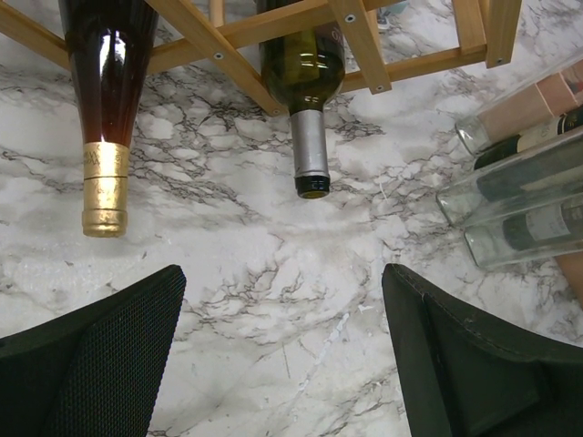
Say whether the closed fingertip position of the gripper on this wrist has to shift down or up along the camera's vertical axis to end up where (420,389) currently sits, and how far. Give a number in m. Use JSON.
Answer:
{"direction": "down", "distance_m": 0.027}

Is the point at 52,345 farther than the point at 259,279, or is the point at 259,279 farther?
the point at 259,279

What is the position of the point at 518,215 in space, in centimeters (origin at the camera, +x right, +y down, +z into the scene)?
(28.9, -0.4, 49.1)

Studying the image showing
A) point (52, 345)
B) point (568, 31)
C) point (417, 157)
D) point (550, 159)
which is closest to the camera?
point (52, 345)

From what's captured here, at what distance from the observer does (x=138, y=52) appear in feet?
0.938

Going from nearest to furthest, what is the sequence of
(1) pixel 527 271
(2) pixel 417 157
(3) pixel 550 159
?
(3) pixel 550 159 → (2) pixel 417 157 → (1) pixel 527 271

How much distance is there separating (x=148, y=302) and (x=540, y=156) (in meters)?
0.445

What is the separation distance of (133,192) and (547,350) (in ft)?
1.083

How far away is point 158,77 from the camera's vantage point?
0.373 meters

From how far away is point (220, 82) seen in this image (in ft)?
1.308

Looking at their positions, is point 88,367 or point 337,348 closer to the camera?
point 88,367

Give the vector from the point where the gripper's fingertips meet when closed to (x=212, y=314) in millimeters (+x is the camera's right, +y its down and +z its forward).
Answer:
(-65, 63, 194)

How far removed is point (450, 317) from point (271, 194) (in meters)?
0.310

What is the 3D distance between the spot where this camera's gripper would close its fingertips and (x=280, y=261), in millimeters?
231

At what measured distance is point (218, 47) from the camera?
0.978 ft

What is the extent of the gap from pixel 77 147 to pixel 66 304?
0.129m

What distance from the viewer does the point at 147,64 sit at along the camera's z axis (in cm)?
29.8

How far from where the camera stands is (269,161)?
40.0cm

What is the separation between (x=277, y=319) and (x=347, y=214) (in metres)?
0.135

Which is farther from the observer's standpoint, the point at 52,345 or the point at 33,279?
the point at 33,279

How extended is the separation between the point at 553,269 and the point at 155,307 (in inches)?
23.23

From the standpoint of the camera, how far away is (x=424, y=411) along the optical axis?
0.103 m

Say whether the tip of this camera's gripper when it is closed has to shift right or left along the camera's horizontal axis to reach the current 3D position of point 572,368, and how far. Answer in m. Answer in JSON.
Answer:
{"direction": "right", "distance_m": 0.039}

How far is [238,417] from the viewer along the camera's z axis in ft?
1.086

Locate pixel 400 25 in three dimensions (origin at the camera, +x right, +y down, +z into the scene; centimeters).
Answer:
(14.7, -26.1, 52.8)

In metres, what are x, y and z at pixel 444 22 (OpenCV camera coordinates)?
(0.225, -0.287, 0.570)

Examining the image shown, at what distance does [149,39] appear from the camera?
29.6 cm
